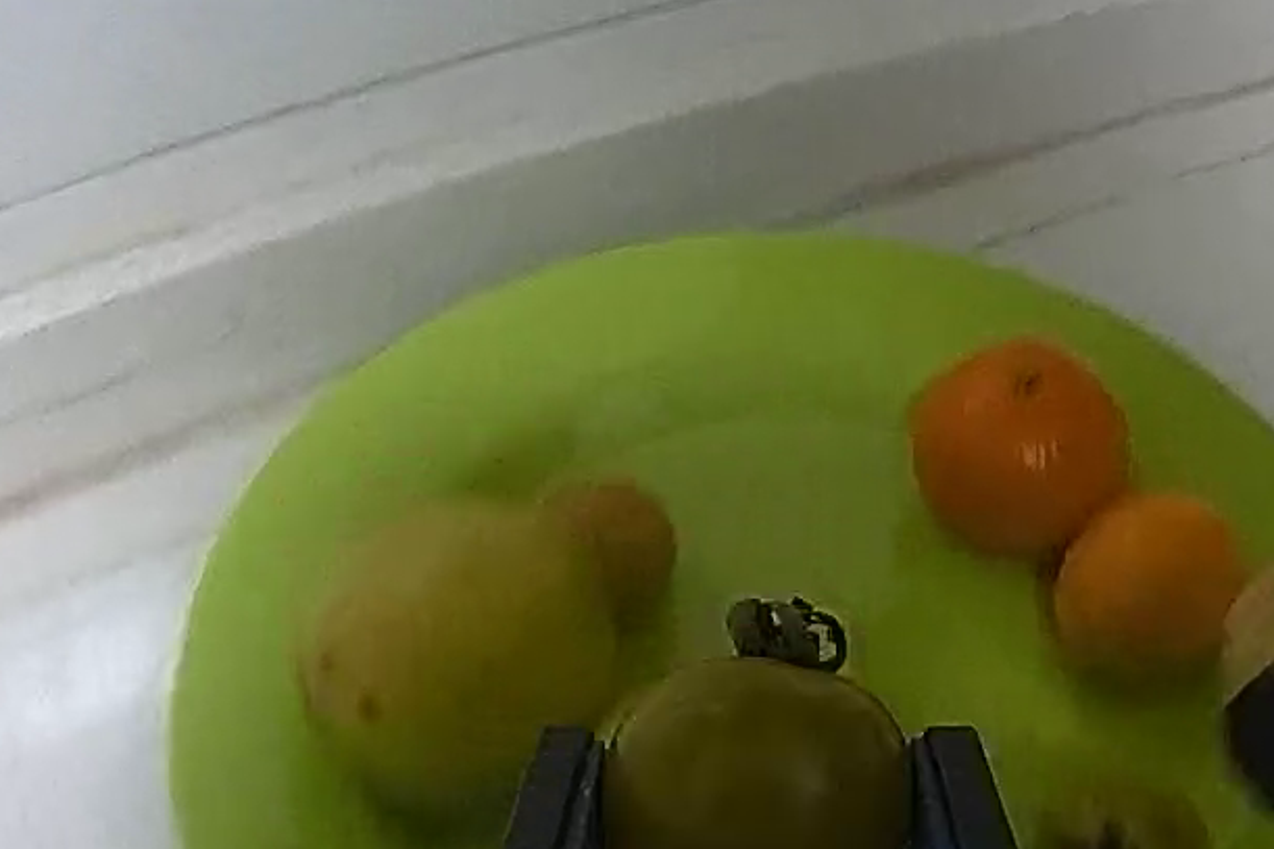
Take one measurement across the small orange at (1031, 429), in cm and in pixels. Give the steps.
Physical size ≈ 4.0 cm
Endpoints: (938, 520), (1091, 372)
Size in the image = √((1091 - 938)² + (520 - 372)²) = 213 px
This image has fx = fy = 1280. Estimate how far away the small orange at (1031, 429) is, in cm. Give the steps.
Depth = focal length · physical size / size in the image = 1280 · 4.0 / 213 = 24.0 cm
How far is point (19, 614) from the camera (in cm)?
23.2
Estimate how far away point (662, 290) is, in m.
0.280
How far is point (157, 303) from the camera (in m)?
0.244
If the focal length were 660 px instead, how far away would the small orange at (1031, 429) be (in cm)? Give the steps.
Depth = focal length · physical size / size in the image = 660 · 4.0 / 213 = 12.4 cm
